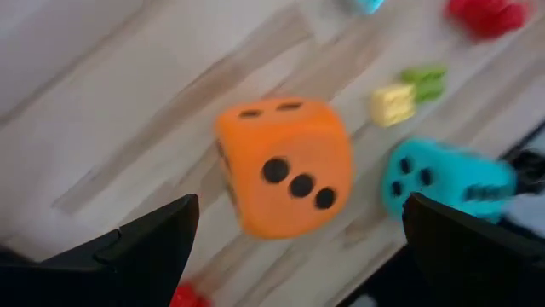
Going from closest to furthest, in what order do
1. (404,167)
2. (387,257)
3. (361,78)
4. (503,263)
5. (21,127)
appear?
(503,263)
(21,127)
(361,78)
(404,167)
(387,257)

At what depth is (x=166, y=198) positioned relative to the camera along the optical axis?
0.230 meters

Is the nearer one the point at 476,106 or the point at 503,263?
the point at 503,263

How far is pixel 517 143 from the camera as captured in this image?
1.190 ft

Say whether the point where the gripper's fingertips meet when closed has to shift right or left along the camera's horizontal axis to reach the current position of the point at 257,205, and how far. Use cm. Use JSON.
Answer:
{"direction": "left", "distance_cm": 2.0}

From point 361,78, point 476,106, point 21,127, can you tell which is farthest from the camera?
point 476,106

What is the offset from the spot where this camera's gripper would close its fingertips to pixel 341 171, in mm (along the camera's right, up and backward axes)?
(33, 9, -68)

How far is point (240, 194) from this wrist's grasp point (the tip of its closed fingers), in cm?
6.1

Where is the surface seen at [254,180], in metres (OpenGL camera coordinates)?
(-0.012, -0.014, -0.159)

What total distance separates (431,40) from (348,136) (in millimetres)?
120

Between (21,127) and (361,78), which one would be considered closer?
(21,127)

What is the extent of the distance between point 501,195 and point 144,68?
0.316 metres

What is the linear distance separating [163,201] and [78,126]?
83mm

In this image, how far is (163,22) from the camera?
0.185 metres

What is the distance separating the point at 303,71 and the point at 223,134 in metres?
0.098

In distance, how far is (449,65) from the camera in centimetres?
27.9

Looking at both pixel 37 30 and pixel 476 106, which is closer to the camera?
pixel 37 30

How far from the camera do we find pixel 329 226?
30.1 cm

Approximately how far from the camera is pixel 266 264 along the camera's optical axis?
0.291m

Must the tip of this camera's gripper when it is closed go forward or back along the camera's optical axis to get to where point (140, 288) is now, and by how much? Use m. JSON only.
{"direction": "back", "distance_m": 0.040}

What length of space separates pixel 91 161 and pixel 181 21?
120 mm

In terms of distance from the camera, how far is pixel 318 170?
0.563 feet

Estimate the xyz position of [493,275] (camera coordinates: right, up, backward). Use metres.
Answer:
(0.052, -0.028, -0.065)

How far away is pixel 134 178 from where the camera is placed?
0.215m

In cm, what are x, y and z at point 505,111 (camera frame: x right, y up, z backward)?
(28.1, 5.5, -33.3)

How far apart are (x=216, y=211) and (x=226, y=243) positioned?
3.9cm

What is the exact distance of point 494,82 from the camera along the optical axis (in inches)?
12.16
